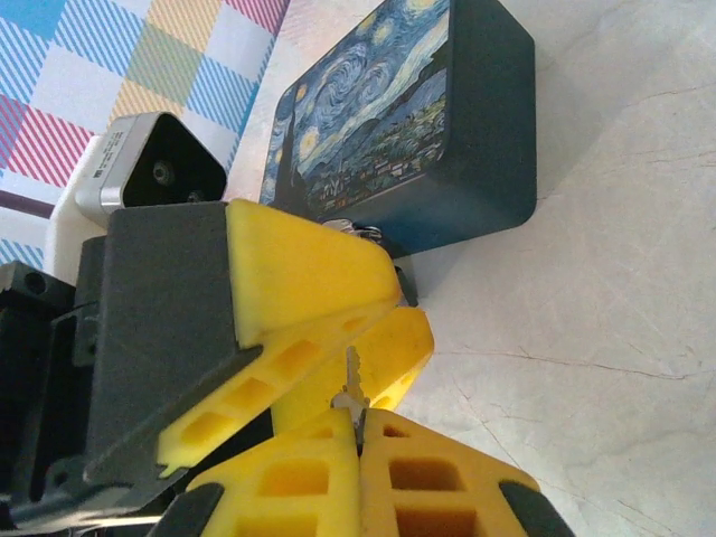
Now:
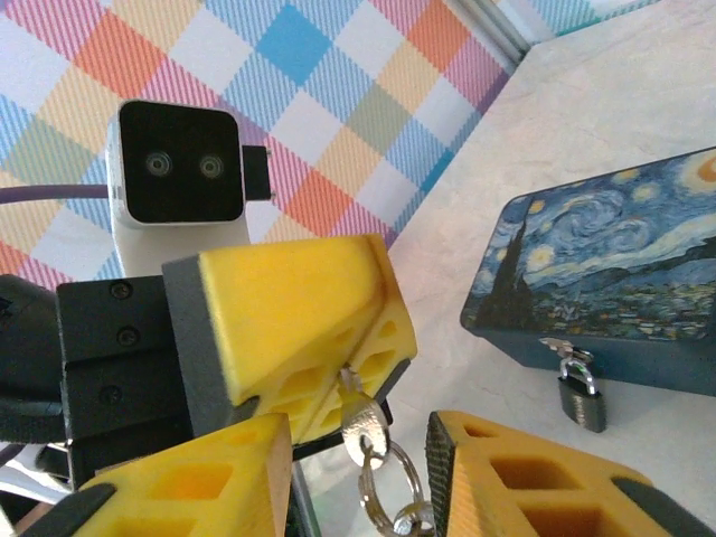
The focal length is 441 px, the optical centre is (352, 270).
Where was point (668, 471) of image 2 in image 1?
[473, 323]
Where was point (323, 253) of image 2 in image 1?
moved
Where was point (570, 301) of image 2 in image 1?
[335, 174]
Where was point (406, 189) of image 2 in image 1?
[225, 137]
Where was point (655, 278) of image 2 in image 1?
[398, 114]
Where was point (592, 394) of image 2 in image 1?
hidden
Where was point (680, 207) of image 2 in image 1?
[410, 33]
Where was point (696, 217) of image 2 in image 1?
[423, 36]
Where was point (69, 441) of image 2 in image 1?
moved
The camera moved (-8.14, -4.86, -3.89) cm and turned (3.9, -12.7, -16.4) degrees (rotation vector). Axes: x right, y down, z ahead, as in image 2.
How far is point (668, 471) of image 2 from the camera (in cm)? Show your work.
Same point in image 1: (473, 323)
Lens distortion: small
With the camera's turn undone = (473, 323) rotated by (-3.9, 12.7, 16.4) degrees = (561, 410)
Parallax in x = 561 − 668 = -107 px
Pixels from centre = 561 − 352 = 209 px
Depth = (focal length × move right − pixels from centre × move ahead) / parallax = (441 × (-8.14) − 209 × (-3.89)) / (-107) = (-3589.74 − (-813.01)) / (-107) = -2776.73 / (-107) = 26.0 cm
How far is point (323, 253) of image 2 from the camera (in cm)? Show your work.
Same point in image 1: it moved, so can't triangulate
Estimated depth ≈ 8.7 cm
